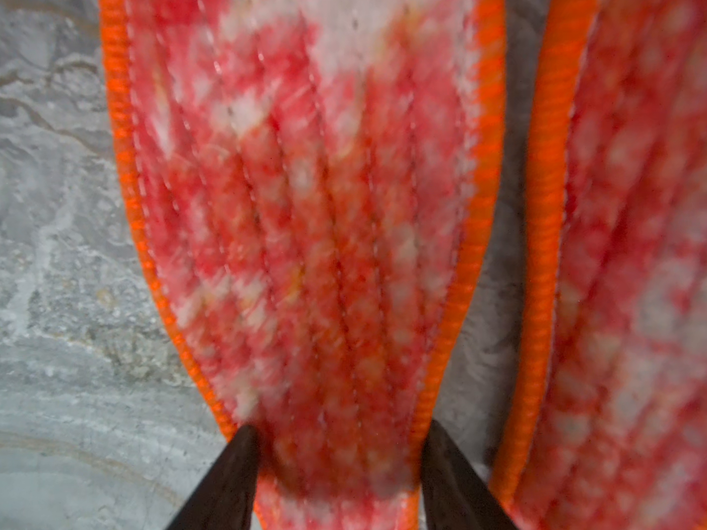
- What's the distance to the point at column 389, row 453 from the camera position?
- Estimated at 9.1 cm.
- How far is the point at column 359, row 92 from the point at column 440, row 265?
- The distance is about 3.6 cm.
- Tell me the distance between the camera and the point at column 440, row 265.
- The depth is 7.2 cm.
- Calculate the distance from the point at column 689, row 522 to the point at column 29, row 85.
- Just about 17.9 cm.
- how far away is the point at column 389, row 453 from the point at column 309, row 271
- Approximately 5.1 cm.
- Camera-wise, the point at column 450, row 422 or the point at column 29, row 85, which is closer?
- Closer: the point at column 29, row 85
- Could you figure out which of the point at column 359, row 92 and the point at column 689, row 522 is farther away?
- The more distant is the point at column 689, row 522.
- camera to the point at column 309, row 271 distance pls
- 7.5 cm.
